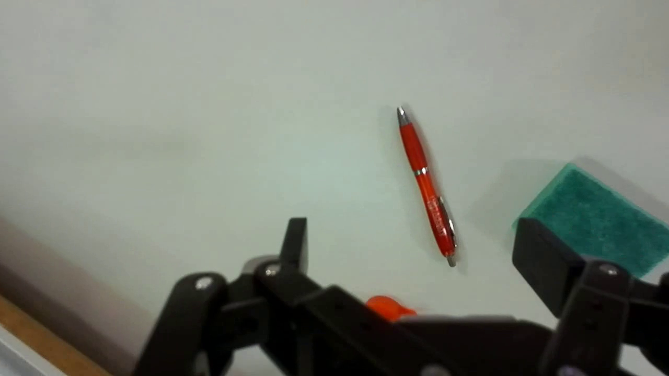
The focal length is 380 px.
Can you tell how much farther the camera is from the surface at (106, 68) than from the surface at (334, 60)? Approx. 3.9 inches.
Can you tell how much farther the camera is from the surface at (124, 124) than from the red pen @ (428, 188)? Approx. 4.7 inches.
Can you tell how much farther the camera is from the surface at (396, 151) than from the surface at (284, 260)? Approx. 7.8 inches.
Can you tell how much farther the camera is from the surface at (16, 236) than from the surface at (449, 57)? Approx. 11.3 inches.
